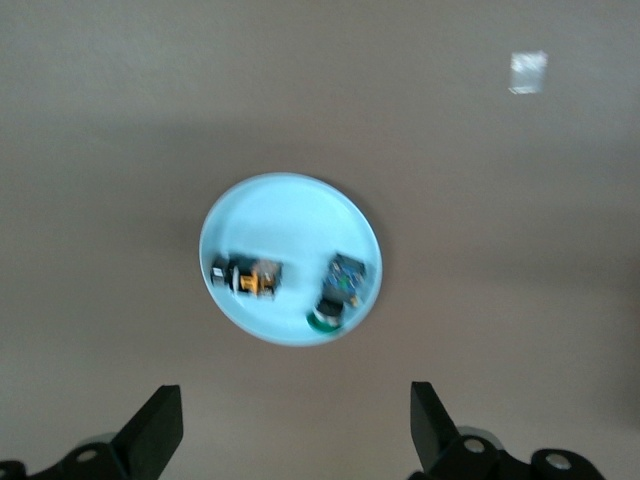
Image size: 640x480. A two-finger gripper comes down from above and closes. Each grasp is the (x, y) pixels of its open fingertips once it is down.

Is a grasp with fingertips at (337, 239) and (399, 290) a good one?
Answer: No

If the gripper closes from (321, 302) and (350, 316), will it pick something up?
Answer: No

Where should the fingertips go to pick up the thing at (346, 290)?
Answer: [[314, 262], [366, 322]]

